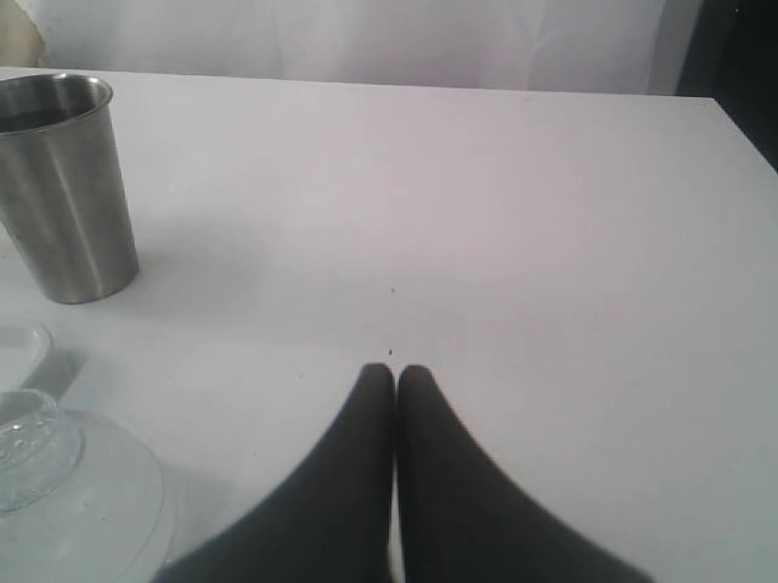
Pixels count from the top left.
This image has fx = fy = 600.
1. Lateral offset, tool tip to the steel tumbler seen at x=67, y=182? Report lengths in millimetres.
173 millimetres to the left
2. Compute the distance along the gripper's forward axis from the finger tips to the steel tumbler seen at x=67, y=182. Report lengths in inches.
~8.9 inches
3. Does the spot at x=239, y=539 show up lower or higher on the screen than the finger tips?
lower
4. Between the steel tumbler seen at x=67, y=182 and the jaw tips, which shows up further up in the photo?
the steel tumbler seen at x=67, y=182
